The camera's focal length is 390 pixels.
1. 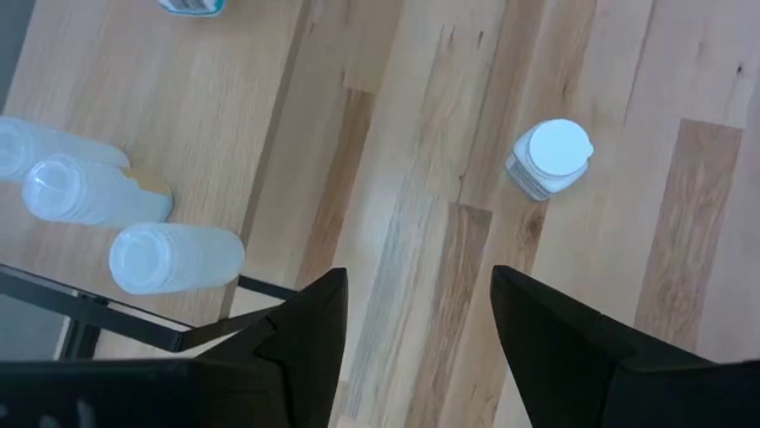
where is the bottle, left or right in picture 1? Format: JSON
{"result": "left"}

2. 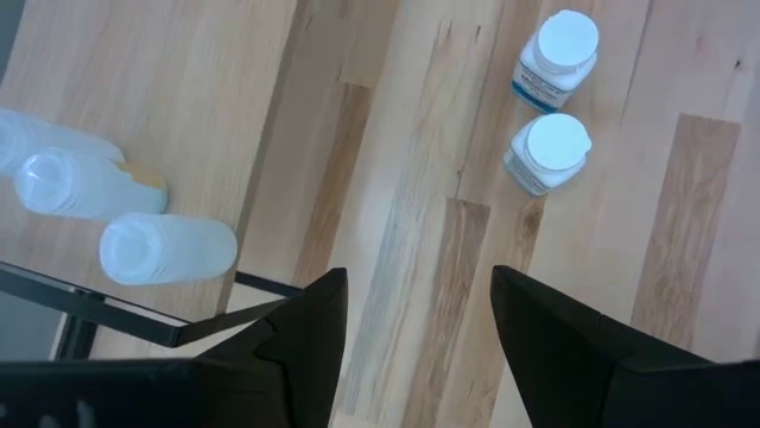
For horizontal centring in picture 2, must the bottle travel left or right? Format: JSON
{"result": "left"}

